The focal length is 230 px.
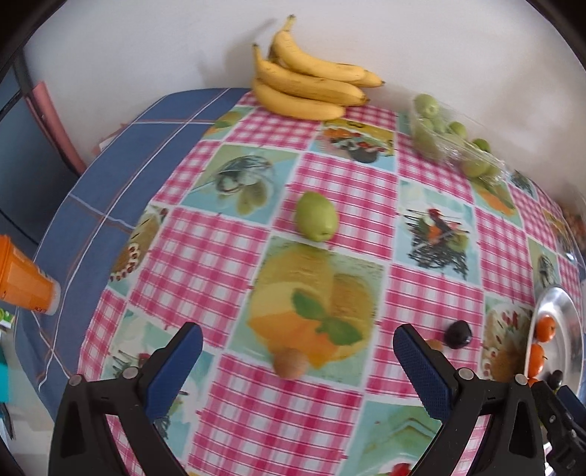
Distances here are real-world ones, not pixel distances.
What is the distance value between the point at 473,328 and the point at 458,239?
0.351ft

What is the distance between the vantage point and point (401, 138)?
32.1cm

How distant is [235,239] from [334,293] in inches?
4.31

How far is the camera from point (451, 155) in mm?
257

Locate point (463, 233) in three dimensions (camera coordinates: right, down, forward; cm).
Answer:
(21.1, -1.0, 22.8)

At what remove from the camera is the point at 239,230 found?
23.2 cm

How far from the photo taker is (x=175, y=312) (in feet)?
0.617

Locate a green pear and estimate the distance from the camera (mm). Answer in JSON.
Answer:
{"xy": [316, 217], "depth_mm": 199}

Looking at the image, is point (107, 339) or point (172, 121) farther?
point (172, 121)

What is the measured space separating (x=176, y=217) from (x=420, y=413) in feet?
1.065

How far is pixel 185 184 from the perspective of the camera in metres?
0.272

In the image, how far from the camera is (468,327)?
0.505 ft

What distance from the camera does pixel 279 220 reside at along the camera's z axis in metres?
0.238

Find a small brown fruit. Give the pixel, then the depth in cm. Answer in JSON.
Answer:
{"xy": [290, 364], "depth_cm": 14.9}

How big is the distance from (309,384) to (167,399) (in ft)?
0.423

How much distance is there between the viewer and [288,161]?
0.926ft

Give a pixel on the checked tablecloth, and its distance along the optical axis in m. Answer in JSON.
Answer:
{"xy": [330, 188], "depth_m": 0.260}

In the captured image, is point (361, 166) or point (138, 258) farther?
point (361, 166)

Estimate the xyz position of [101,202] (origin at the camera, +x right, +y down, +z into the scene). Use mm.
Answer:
(-308, -66, 272)

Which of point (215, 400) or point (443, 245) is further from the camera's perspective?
point (443, 245)
